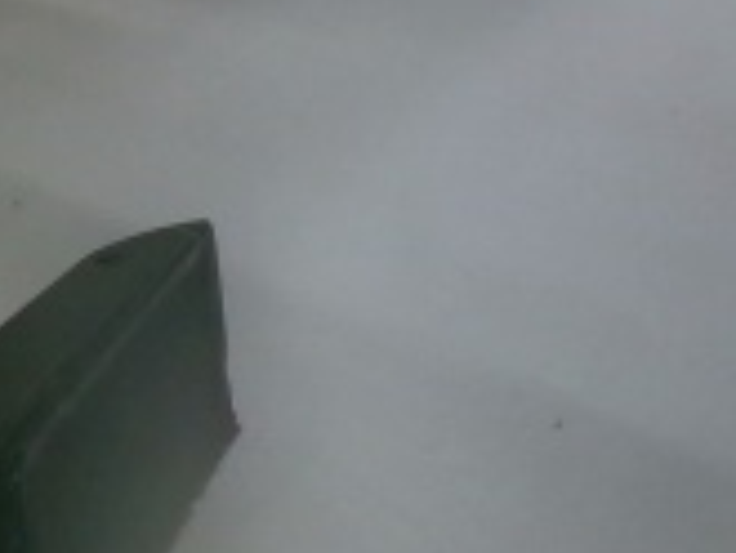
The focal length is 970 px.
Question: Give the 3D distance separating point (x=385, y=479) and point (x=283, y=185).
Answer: 70 millimeters

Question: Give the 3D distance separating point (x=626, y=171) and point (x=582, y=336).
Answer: 36 millimeters

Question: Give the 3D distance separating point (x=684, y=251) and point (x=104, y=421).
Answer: 113 millimeters

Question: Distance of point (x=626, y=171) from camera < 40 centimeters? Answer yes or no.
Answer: Yes

